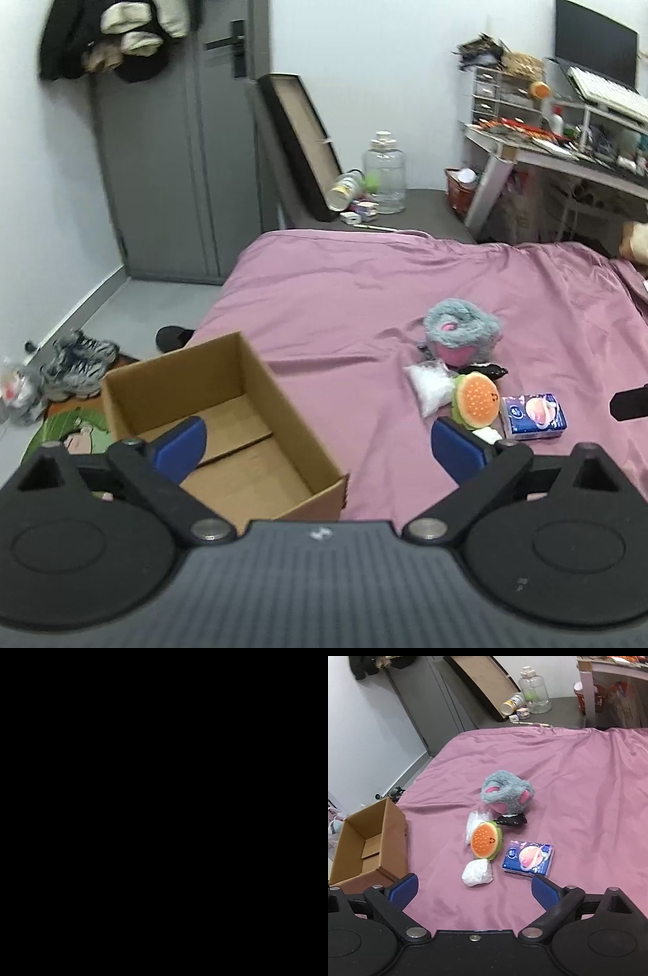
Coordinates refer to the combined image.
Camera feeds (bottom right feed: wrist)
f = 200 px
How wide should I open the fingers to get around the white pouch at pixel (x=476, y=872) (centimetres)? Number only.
5.1

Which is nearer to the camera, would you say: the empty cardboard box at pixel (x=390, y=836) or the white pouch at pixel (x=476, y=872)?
white pouch

